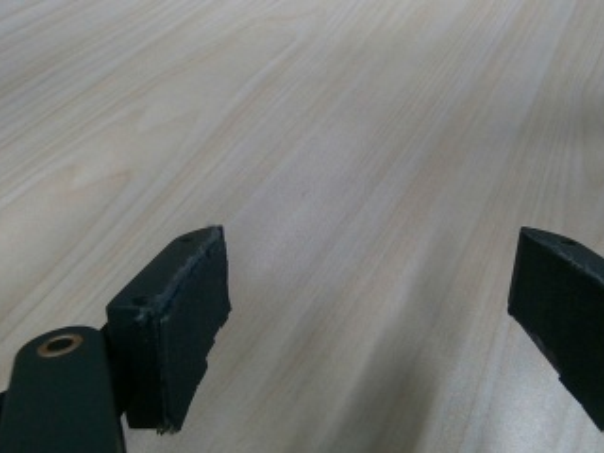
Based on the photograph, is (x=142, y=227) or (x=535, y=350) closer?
(x=535, y=350)

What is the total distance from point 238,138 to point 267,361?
0.318 ft

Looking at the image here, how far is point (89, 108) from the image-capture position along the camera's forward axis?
0.634 ft

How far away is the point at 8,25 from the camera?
22.7cm

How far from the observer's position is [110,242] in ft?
0.511

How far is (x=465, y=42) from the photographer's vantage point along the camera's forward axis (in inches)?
8.53

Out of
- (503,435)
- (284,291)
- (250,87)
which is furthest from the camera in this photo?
(250,87)

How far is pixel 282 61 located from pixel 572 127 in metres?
0.144

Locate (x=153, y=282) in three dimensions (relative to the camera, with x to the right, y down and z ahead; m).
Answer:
(-0.026, 0.010, 0.075)

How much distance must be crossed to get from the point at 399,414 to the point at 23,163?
17.4 centimetres

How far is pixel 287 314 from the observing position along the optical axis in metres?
0.139

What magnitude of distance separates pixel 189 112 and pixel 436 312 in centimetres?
13.8

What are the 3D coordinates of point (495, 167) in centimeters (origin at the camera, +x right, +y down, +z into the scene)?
(8.4, -2.6, 17.0)

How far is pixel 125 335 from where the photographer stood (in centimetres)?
6.9

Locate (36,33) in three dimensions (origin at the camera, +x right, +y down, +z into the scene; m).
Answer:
(-0.137, -0.101, 0.223)

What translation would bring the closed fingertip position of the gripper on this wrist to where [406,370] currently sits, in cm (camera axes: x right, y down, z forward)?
(1.5, 3.8, 1.5)

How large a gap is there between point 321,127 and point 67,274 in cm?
11.5

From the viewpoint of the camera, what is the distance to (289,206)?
162 mm

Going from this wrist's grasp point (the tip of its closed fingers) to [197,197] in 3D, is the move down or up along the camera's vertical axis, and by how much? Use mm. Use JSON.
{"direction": "up", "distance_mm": 19}

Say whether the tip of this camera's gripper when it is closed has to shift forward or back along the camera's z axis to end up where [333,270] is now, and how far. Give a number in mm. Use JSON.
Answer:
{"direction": "forward", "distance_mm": 35}

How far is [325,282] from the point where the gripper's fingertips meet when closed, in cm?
3.6

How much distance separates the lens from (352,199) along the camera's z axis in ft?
0.536

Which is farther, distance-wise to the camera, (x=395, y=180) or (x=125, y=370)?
(x=395, y=180)

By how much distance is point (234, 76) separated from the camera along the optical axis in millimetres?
204

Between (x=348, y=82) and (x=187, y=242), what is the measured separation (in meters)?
0.141

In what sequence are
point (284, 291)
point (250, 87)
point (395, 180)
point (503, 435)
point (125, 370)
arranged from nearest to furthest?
point (125, 370) < point (503, 435) < point (284, 291) < point (395, 180) < point (250, 87)

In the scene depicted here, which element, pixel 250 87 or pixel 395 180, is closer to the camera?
pixel 395 180
